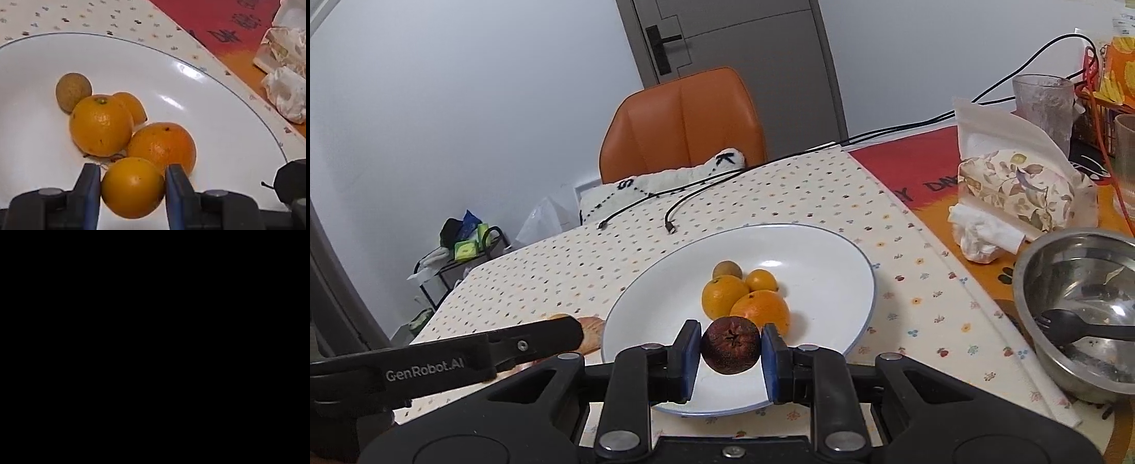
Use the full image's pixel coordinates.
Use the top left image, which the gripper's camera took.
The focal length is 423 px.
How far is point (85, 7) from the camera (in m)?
0.46
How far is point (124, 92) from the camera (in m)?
0.32
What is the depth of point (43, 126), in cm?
26.9
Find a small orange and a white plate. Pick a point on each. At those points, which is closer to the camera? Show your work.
Small orange: at (134, 187), depth ≈ 14.1 cm
White plate: at (4, 115), depth ≈ 25.0 cm
Compare the depths: 14.1 < 25.0
Closer to the camera: small orange
